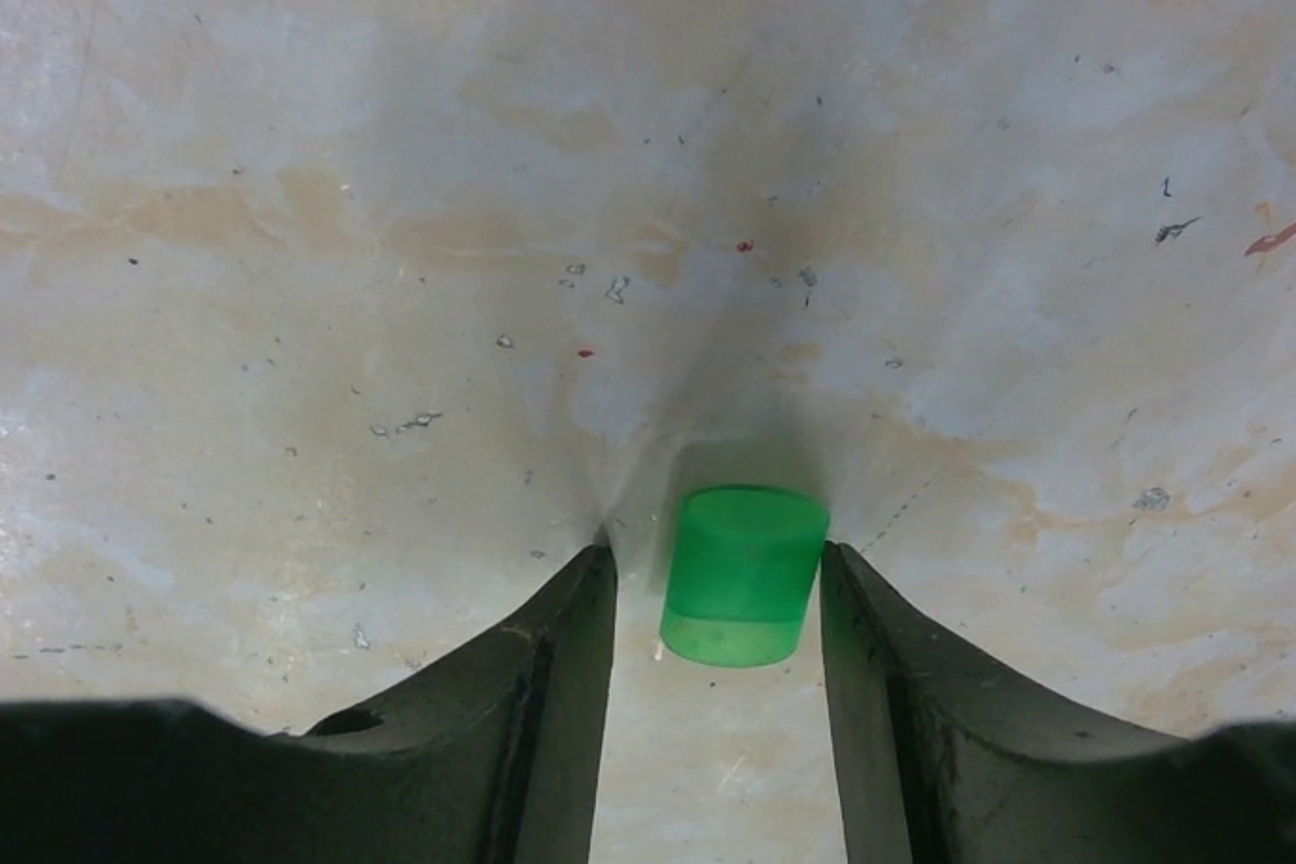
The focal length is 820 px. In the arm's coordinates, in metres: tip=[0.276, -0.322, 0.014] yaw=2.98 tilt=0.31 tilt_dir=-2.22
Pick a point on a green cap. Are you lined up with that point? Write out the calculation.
Green cap: at (750, 537)
Where the gripper would land: (715, 560)
Offset right in the picture ≈ 0.005 m
Offset up in the picture ≈ 0.009 m
Picture right, in the arm's axes = (cos(yaw), sin(yaw)) = (cos(2.98), sin(2.98)) = (-0.987, 0.161)
Picture up, in the arm's axes = (-sin(yaw), cos(yaw)) = (-0.161, -0.987)
Move = offset right · picture right + offset up · picture up = 0.005 · (-0.987, 0.161) + 0.009 · (-0.161, -0.987) = (-0.006, -0.008) m
New position = tip + move = (0.276, -0.322) + (-0.006, -0.008) = (0.270, -0.330) m
Length of the move = √((-0.006)² + (-0.008)²) = 0.010 m
Lined up (within 0.02 m)? 0.010 < 0.02, so yes
